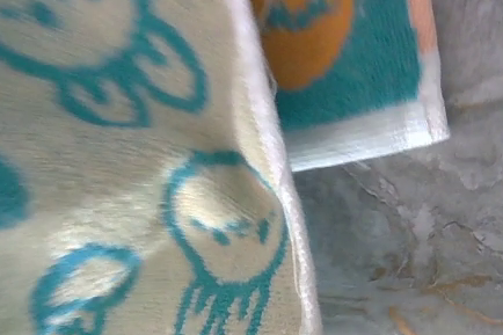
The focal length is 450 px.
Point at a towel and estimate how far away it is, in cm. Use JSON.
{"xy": [342, 1], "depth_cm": 12.0}
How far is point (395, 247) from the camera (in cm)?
12.9
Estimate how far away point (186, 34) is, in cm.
12.2
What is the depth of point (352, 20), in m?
0.12
